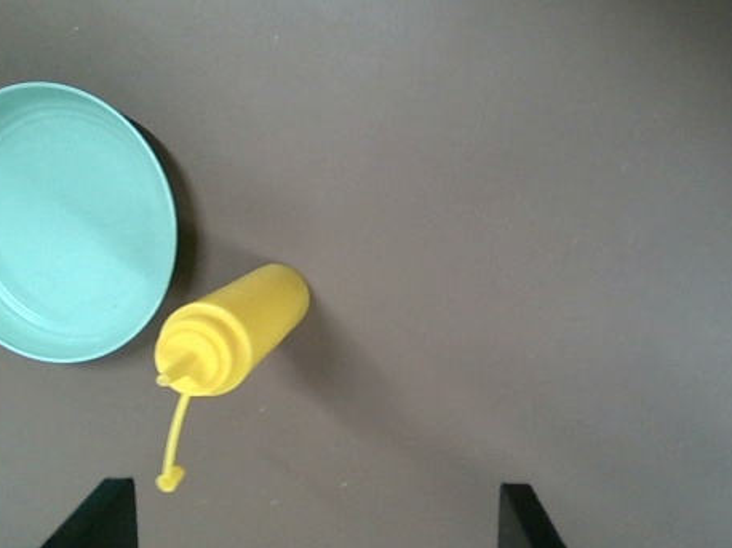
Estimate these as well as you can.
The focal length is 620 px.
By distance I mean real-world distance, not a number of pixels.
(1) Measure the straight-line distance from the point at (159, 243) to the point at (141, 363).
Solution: 9.7 cm.
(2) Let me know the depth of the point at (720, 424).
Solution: 39.9 cm.
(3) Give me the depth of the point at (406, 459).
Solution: 43.9 cm.
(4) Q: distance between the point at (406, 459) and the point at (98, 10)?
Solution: 38.4 cm.
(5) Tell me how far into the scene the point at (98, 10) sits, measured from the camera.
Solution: 43.0 cm.
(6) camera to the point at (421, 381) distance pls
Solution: 42.9 cm.
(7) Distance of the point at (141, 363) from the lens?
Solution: 46.7 cm.
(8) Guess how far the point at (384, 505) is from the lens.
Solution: 44.8 cm.
